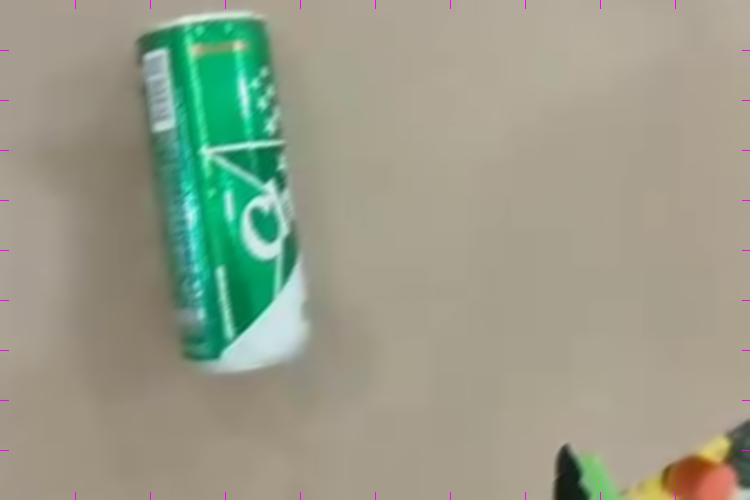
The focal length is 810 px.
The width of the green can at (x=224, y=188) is 0.05 meters.
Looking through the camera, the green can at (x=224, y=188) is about 0.29 meters away.
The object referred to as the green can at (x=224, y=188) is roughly 0.13 meters long.
